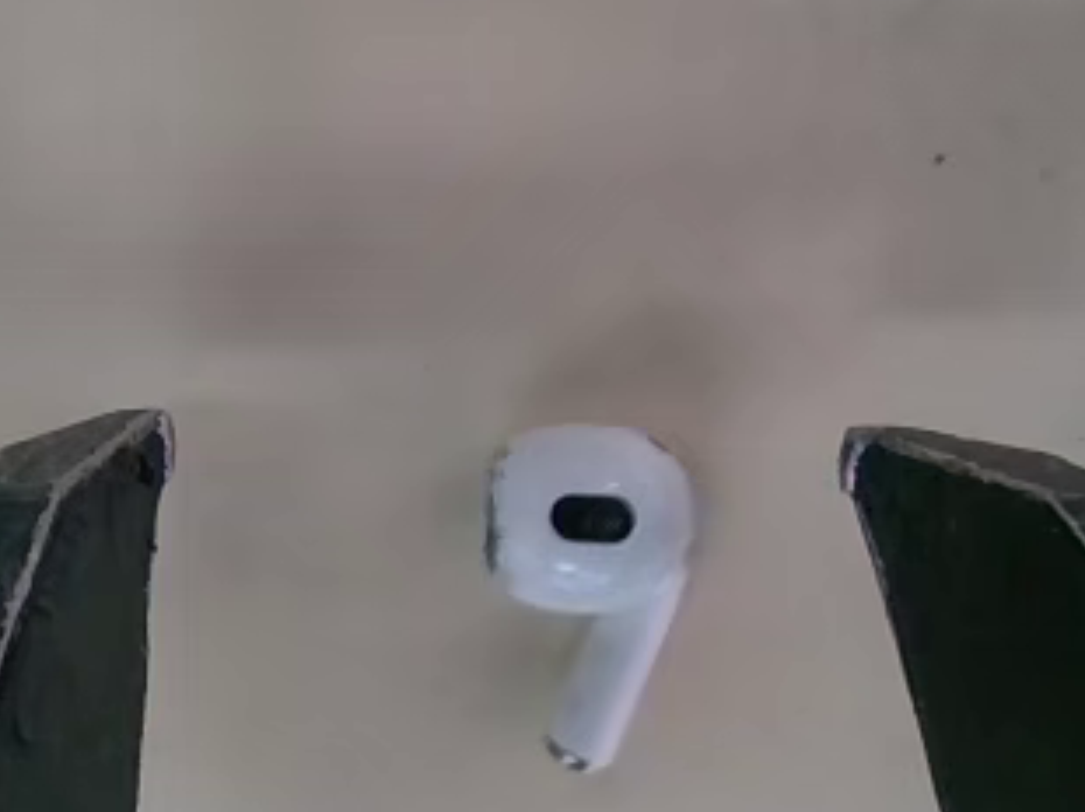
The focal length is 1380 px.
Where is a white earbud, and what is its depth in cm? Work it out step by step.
Location: (589, 509)
Edge pixels: (589, 428), (589, 768)
Size in pixels = 768 - 428 = 340 px
True size ≈ 2.8 cm
Depth = focal length × true size / size in pixels = 1380 × 2.8 / 340 = 11.4 cm
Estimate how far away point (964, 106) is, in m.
0.101
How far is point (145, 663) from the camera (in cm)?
10.3
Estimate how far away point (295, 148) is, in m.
0.102
